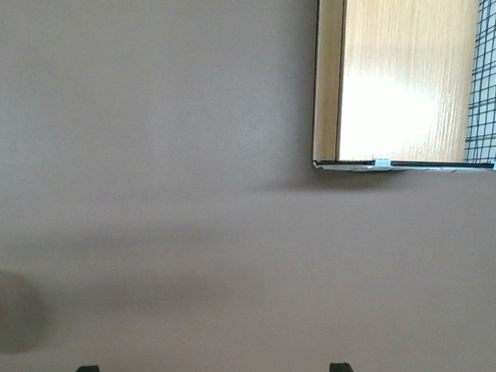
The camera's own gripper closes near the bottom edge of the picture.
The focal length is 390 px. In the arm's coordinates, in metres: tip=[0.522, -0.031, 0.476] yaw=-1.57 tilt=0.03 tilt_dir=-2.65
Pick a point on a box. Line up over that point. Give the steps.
Box: at (410, 77)
Going straight down, the gripper lands at: (234, 215)
Gap right in the image ≈ 0.211 m
Gap up in the image ≈ 0.177 m
Image right, in the arm's axes = (cos(yaw), sin(yaw)) = (cos(-1.57), sin(-1.57)) = (0.001, -1.000)
Image up, in the arm's axes = (-sin(yaw), cos(yaw)) = (1.000, 0.001)
Move = gap right × image right + gap up × image up = 0.211 × (0.001, -1.000) + 0.177 × (1.000, 0.001) = (0.177, -0.211) m
Target = tip + move = (0.522, -0.031) + (0.177, -0.211) = (0.699, -0.242) m
Distance to move = √(0.177² + (-0.211)²) = 0.275 m
Lined up before the move (within 0.02 m)? 0.275 ≥ 0.02, so no
